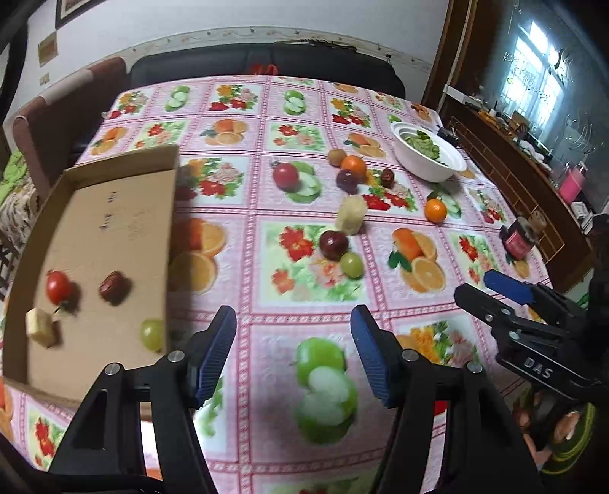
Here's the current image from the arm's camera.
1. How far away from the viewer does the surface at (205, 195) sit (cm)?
roughly 26.1cm
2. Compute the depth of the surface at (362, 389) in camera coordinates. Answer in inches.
roughly 6.0in
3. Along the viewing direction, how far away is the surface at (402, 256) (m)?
roughly 0.240m
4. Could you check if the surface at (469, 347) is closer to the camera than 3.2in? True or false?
false
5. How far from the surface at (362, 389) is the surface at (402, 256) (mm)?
roughly 149mm
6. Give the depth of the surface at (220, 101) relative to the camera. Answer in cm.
roughly 38.4cm
